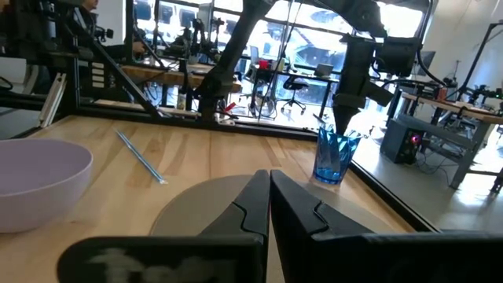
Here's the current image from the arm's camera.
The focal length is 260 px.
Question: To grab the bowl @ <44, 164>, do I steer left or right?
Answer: left

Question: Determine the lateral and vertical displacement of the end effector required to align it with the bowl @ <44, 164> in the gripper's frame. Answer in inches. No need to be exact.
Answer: 12 in left, then 4 in down

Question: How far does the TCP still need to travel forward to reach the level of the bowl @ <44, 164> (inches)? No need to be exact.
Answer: 9 in

